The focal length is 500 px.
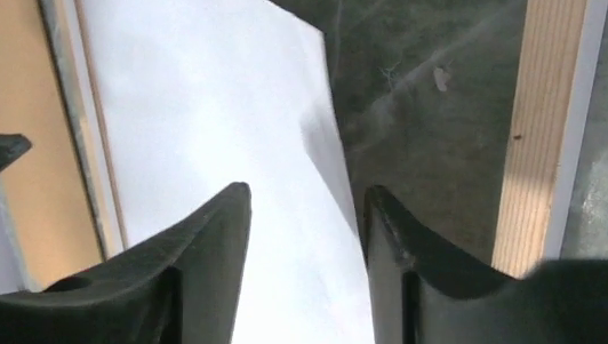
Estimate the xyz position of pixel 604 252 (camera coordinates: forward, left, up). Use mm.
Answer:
(156, -96, -26)

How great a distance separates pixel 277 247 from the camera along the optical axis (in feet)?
0.917

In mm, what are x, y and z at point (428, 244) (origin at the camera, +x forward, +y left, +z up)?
(95, -24, -14)

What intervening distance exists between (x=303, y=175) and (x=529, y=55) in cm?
13.1

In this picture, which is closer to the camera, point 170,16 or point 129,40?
point 170,16

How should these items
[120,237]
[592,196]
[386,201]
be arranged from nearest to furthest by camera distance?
1. [386,201]
2. [592,196]
3. [120,237]

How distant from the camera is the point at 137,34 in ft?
0.983

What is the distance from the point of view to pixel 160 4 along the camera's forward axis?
0.270 m

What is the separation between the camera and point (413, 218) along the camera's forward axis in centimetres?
11.1

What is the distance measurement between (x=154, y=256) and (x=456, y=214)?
0.131 meters

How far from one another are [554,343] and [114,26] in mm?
331

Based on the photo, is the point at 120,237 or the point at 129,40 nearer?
the point at 129,40

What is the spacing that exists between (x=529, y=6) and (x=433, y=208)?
0.093 metres

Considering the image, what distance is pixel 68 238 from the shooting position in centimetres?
57.9

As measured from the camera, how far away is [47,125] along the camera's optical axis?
489mm

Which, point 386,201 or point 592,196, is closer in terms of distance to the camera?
point 386,201

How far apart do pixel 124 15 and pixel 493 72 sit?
0.232 meters

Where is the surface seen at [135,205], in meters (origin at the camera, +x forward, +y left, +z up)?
(0.395, 0.131, -0.025)

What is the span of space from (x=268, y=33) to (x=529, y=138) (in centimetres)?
12.5

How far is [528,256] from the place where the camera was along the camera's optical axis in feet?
0.505

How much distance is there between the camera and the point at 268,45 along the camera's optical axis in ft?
0.728

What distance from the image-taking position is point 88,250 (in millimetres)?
537

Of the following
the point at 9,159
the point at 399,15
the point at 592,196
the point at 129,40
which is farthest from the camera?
the point at 9,159
